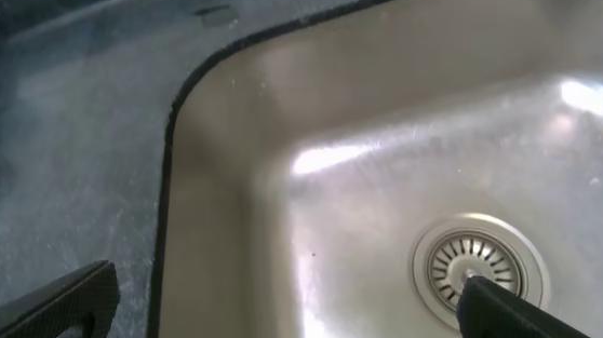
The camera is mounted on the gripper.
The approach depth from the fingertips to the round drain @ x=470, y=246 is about 8.4 in.
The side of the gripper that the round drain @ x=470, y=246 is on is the right.
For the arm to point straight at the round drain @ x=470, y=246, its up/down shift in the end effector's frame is 6.9 in down.
